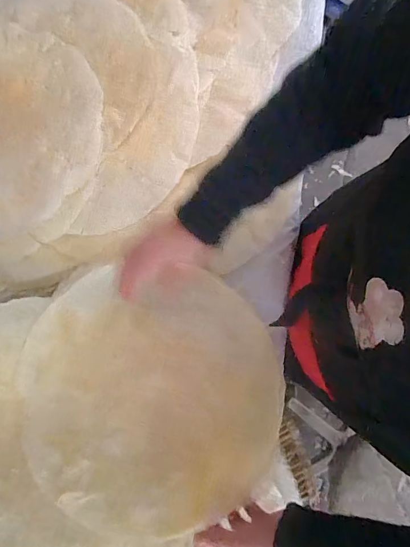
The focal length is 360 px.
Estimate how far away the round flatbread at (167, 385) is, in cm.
52.2
